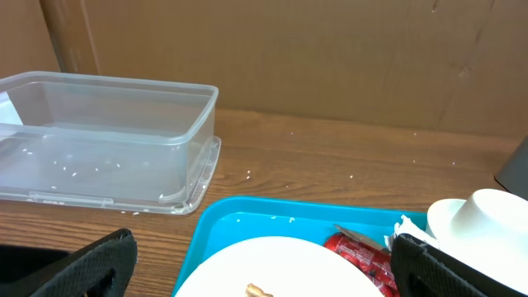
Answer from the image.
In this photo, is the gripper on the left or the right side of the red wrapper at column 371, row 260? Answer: Left.
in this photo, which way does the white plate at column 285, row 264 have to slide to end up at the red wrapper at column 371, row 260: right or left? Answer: Right.
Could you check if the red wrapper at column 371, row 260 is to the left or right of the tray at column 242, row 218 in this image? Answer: Right.
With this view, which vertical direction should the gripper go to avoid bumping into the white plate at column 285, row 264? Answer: Up.
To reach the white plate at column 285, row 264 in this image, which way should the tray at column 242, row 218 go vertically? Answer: Down.
